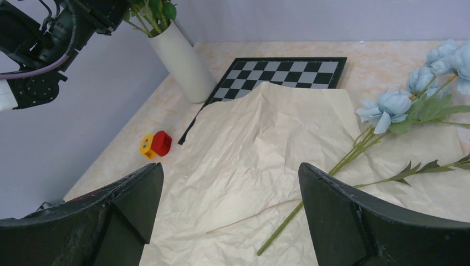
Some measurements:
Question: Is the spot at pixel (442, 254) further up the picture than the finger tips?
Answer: No.

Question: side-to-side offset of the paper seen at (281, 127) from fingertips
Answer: Right by 94 mm.

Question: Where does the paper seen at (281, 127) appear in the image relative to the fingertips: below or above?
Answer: Above.

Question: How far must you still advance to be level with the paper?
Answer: Roughly 232 mm.

